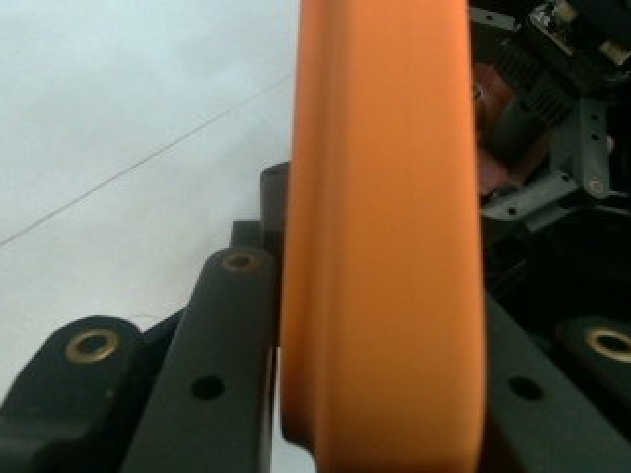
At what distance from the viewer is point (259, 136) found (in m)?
0.292

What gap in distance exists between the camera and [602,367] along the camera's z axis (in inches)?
2.52

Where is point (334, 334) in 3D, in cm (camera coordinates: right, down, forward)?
(0.2, 1.2, 5.1)

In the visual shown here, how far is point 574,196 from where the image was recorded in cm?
15.7

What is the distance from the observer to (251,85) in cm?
30.8

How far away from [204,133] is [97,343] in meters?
0.213

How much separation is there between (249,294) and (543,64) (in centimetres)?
17.6

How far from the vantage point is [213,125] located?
10.42 inches

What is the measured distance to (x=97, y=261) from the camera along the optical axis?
7.05 inches

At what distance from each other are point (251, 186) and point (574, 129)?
6.65 inches

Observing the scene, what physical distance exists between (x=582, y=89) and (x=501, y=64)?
3.5 centimetres

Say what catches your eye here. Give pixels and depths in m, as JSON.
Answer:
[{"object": "case", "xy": [385, 245], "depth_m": 0.053}]

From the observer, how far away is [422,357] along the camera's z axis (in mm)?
51

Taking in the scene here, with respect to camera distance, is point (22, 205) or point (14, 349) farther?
point (22, 205)

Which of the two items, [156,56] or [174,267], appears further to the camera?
[156,56]

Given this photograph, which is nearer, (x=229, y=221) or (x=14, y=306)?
(x=14, y=306)

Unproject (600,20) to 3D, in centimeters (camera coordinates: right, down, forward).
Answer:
(11.2, -8.5, 17.8)

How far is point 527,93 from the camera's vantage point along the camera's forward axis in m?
0.194
